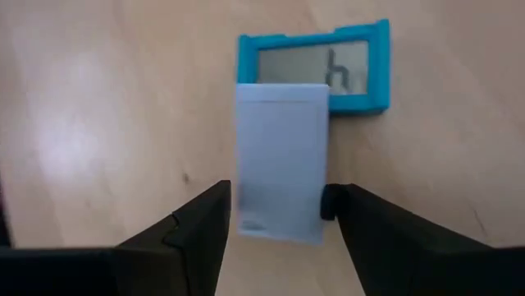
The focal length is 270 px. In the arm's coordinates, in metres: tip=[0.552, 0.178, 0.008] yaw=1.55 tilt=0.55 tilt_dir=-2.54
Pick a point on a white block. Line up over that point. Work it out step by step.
White block: pixel (280, 160)
Going straight down, the gripper lands at: (287, 191)
Error right in the image ≈ -0.001 m
Error up in the image ≈ 0.012 m
Image right, in the arm's axes = (cos(yaw), sin(yaw)) = (cos(1.55), sin(1.55)) = (0.021, 1.000)
Image up, in the arm's axes = (-sin(yaw), cos(yaw)) = (-1.000, 0.021)
Move = error right · image right + error up · image up = -0.001 · (0.021, 1.000) + 0.012 · (-1.000, 0.021) = (-0.012, -0.001) m
New position = tip + move = (0.552, 0.178) + (-0.012, -0.001) = (0.540, 0.177) m
Length of the move = √((-0.012)² + (-0.001)²) = 0.012 m
Lined up already (within 0.02 m)? 0.012 < 0.02, so yes
